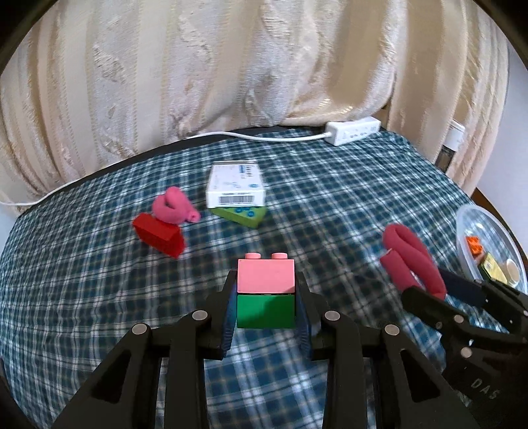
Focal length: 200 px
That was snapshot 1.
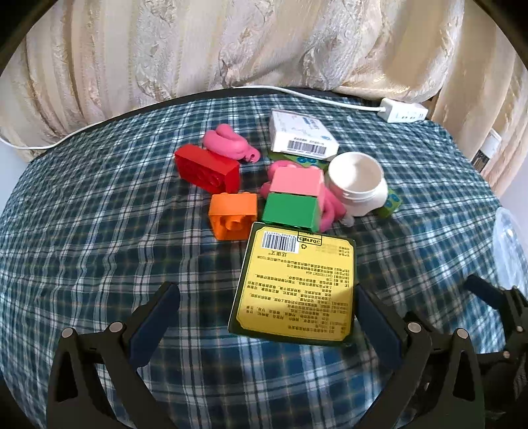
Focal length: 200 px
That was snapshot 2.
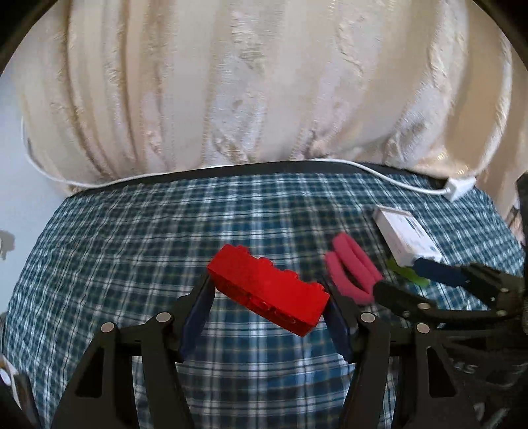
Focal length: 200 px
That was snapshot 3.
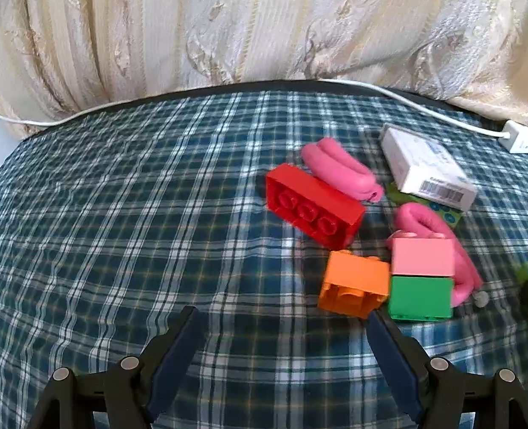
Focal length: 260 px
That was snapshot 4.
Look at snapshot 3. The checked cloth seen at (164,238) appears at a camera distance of 247 millimeters.
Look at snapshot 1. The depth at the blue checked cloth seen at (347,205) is 253 millimeters.
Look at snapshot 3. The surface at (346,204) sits 288 millimeters from the camera.
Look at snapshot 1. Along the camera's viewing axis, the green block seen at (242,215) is 222 millimeters out.
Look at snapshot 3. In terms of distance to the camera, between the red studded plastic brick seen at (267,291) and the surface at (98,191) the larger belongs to the surface at (98,191).
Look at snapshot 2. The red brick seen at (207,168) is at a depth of 155 millimeters.
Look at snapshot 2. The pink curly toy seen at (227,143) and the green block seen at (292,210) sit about 86 millimeters from each other.
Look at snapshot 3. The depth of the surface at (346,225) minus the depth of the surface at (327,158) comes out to -118 millimeters.
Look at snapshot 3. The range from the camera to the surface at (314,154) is 366 millimeters.
